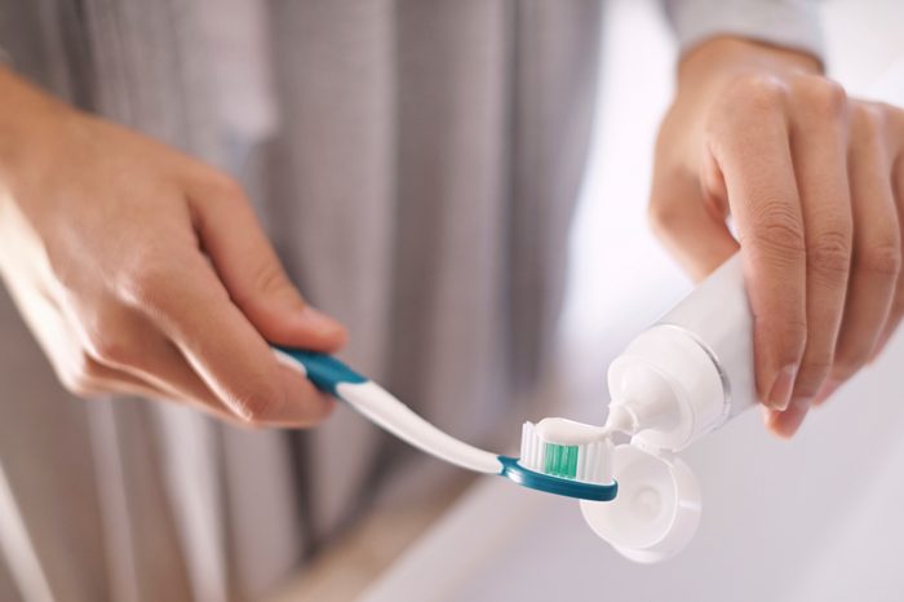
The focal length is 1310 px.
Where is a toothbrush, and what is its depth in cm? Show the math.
Pixel: (540, 442)
Edge pixels: (274, 352), (617, 486)
Size in pixels = √((617 - 274)² + (486 - 352)²) = 368 px
Physical size ≈ 10.0 cm
Distance = focal length × physical size / size in pixels = 1310 × 10.0 / 368 = 35.6 cm
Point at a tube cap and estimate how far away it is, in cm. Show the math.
Pixel: (647, 507)
Edge pixels: (628, 557), (667, 456)
Size in pixels = √((667 - 628)² + (557 - 456)²) = 108 px
Physical size ≈ 3.0 cm
Distance = focal length × physical size / size in pixels = 1310 × 3.0 / 108 = 36.4 cm
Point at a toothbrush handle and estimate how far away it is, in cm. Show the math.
Pixel: (388, 411)
Edge pixels: (274, 349), (499, 473)
Size in pixels = √((499 - 274)² + (473 - 349)²) = 257 px
Physical size ≈ 7.5 cm
Distance = focal length × physical size / size in pixels = 1310 × 7.5 / 257 = 38.2 cm
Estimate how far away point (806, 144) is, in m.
0.377
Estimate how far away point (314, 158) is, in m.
0.518
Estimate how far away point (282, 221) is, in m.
0.537
